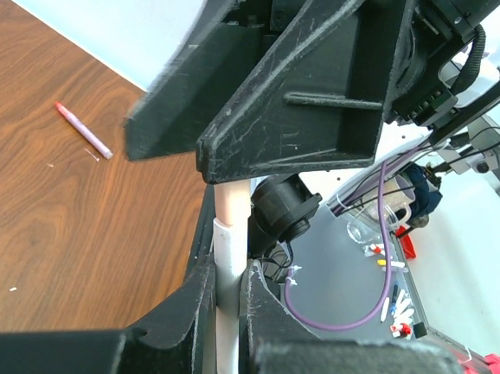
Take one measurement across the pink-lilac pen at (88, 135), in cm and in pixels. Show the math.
Physical size ≈ 10.7 cm
Edge pixels: (56, 103), (111, 157)
Apparent size = √((111 − 56)² + (157 − 103)²) = 77 px
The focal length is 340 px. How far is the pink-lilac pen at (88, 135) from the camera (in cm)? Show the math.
Distance = focal length × physical size ÷ apparent size = 340 × 10.7 ÷ 77 = 47.2 cm
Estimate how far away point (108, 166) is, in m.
0.468
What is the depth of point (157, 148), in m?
0.120
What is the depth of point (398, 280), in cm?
82.2
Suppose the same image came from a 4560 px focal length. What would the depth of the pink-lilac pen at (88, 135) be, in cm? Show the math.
Distance = focal length × physical size ÷ apparent size = 4560 × 10.7 ÷ 77 = 633.7 cm
